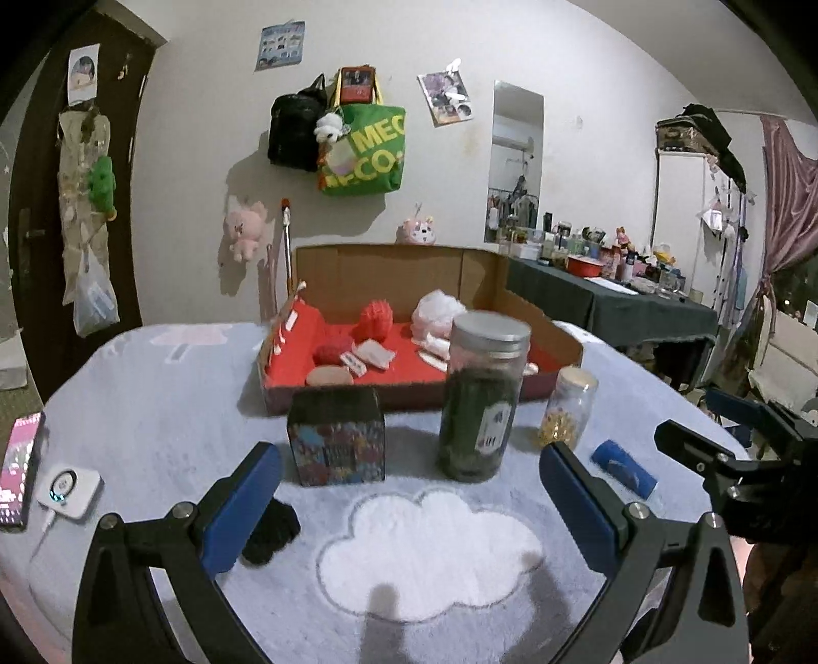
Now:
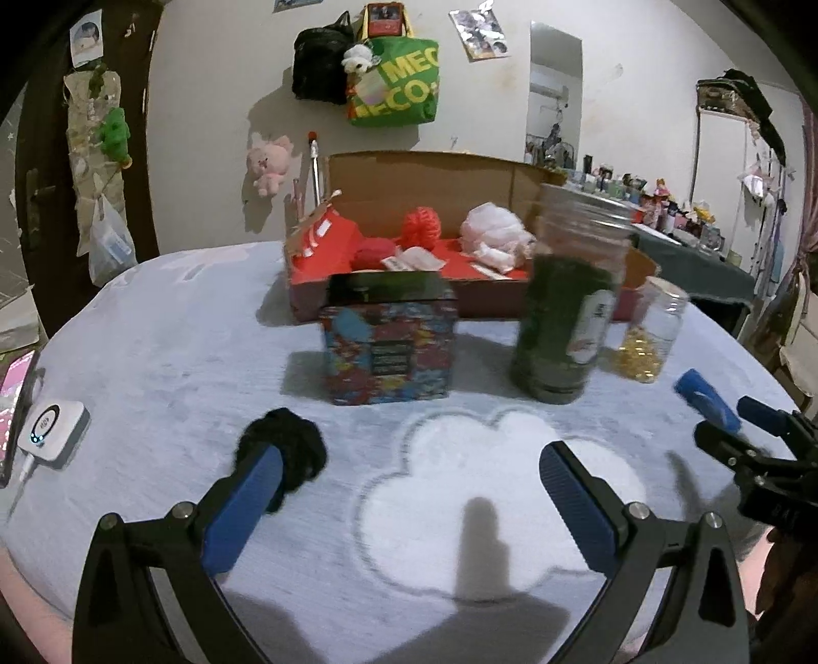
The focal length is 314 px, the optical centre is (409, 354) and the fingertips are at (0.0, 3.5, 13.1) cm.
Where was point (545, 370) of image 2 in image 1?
[459, 460]
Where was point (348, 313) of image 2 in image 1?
[306, 428]
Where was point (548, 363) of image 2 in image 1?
[461, 456]
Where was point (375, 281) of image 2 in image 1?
[324, 401]
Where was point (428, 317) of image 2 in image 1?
[364, 430]
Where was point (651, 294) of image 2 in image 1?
[562, 385]
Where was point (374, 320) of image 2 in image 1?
[325, 433]
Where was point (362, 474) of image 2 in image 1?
[322, 537]
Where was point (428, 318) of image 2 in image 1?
[364, 431]
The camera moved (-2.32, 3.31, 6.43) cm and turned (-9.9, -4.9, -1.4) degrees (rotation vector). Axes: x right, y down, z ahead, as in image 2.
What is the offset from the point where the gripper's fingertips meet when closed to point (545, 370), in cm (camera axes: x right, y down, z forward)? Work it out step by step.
Match in image 1: (459, 460)
Lens distortion: too large to triangulate
Estimated depth ≈ 17.6 cm
Right of the camera ≈ 8.2 cm
Down from the camera ≈ 0.9 cm
From the fingertips = (right, down, depth) − fingertips = (8.2, 0.9, 17.6) − (0.0, 3.5, 13.1) = (8.2, -2.6, 4.5) cm
Between the fingers? no
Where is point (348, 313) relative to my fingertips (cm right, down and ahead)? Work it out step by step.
Match in image 1: (306, 428)
Lens distortion: too large to triangulate
Estimated depth ≈ 14.6 cm
Right of the camera = (x − centre x) × depth ÷ focal length = (348 − 409) × 14.6 ÷ 314 = -2.8 cm
Down from the camera = (y − centre y) × depth ÷ focal length = (313 − 354) × 14.6 ÷ 314 = -1.9 cm
From the fingertips = (right, down, depth) − fingertips = (-2.8, -1.9, 14.6) − (0.0, 3.5, 13.1) = (-2.8, -5.4, 1.5) cm
Between the fingers? no
